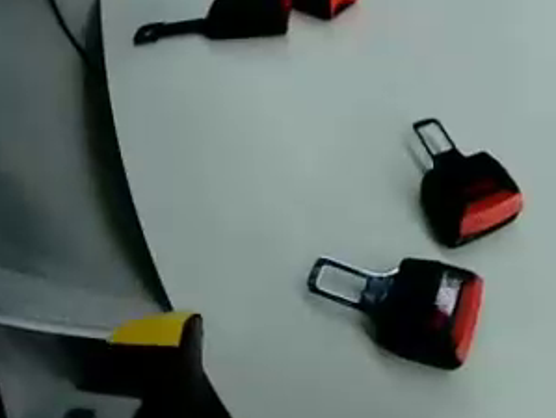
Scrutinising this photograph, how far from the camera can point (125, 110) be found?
0.997 feet

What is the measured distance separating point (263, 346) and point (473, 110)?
0.220 meters

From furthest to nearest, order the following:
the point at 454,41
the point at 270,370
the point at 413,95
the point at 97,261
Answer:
the point at 454,41 → the point at 413,95 → the point at 97,261 → the point at 270,370

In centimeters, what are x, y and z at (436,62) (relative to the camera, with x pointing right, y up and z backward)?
(12.8, 12.2, -29.0)

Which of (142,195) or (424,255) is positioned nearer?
(424,255)

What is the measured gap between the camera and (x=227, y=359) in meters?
0.201

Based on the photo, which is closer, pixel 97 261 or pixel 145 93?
pixel 97 261

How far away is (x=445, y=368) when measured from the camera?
17.5 centimetres

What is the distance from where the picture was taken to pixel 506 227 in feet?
0.694

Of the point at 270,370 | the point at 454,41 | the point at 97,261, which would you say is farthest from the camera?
the point at 454,41

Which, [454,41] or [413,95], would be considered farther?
[454,41]

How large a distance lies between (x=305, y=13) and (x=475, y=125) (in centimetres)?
19.5

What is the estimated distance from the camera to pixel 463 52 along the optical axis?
292 millimetres

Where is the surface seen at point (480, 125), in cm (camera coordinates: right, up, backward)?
(14.5, 5.9, -25.2)

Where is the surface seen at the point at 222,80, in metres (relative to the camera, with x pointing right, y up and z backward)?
(-0.048, 0.100, -0.305)

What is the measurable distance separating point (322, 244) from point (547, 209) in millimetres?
148

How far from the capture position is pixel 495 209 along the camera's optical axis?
19.6 cm

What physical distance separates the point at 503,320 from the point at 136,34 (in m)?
0.392

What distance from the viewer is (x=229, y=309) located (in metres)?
0.214

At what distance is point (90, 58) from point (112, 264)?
0.245 meters

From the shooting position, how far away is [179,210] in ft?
0.819

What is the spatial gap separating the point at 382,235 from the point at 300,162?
7.2cm

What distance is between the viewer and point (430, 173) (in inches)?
8.56
